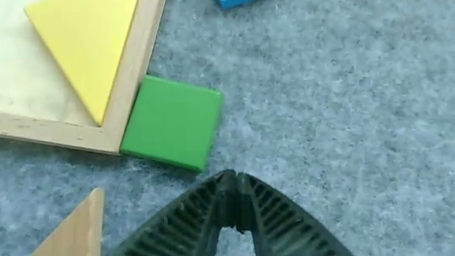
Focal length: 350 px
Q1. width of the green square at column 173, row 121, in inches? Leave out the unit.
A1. 1.4

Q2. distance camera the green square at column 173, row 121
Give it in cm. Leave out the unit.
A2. 15.1

